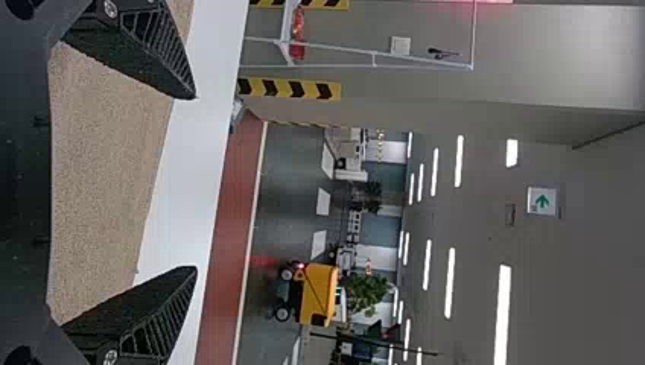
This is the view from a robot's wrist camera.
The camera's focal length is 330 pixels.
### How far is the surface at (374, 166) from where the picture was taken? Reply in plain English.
Along the camera's viewing axis, the surface at (374, 166) is 1377 cm out.

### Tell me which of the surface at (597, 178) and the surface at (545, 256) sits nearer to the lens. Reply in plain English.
Comparing the surface at (597, 178) with the surface at (545, 256), the nearer to the camera is the surface at (597, 178).

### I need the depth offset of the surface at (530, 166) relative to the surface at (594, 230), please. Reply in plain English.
How much farther the surface at (530, 166) is than the surface at (594, 230) from the camera: 110 cm.

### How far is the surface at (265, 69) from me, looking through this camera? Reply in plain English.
The photo places the surface at (265, 69) at a depth of 226 cm.

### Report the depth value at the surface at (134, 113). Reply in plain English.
Along the camera's viewing axis, the surface at (134, 113) is 35 cm out.

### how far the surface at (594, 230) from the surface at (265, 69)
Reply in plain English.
The estimated distance from the surface at (265, 69) to the surface at (594, 230) is 262 cm.

